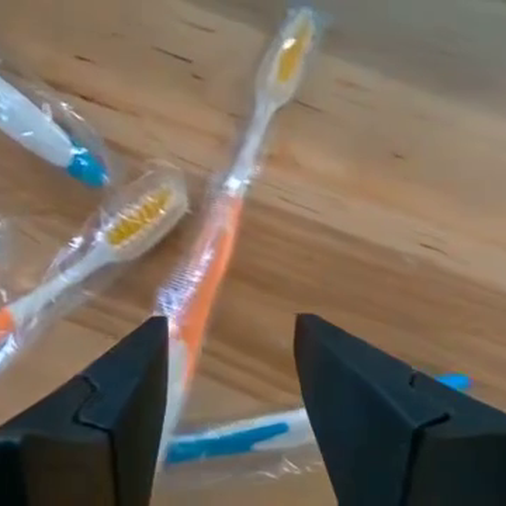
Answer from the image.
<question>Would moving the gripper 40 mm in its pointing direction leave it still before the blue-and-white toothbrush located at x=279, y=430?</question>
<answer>Nope.</answer>
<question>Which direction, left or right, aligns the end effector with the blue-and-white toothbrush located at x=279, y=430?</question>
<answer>right</answer>
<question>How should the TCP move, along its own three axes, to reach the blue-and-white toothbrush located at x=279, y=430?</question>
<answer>15 mm right, 46 mm down and 18 mm forward.</answer>
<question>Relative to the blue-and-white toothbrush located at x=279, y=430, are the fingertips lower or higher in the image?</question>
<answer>Higher.</answer>
